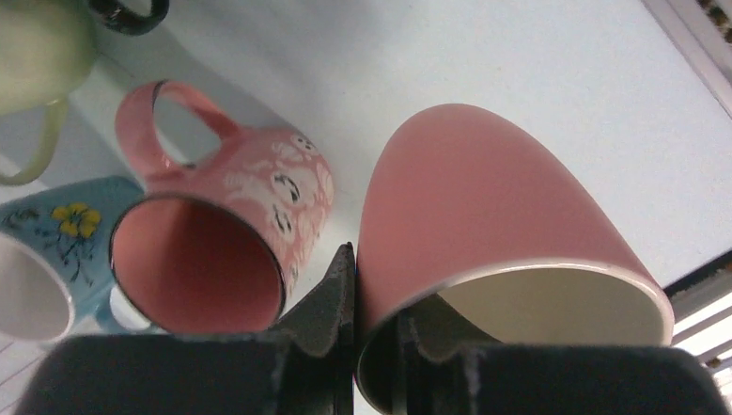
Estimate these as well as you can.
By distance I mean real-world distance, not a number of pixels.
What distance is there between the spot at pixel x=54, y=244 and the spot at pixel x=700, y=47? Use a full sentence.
The Euclidean distance from the spot at pixel x=54, y=244 to the spot at pixel x=700, y=47 measures 38.1 cm.
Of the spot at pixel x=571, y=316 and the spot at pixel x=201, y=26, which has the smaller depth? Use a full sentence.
Of the spot at pixel x=571, y=316 and the spot at pixel x=201, y=26, the one in front from the camera's view is the spot at pixel x=571, y=316.
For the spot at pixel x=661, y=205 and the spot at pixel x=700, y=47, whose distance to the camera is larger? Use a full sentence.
Seen from the camera, of the spot at pixel x=661, y=205 and the spot at pixel x=700, y=47 the further one is the spot at pixel x=661, y=205.
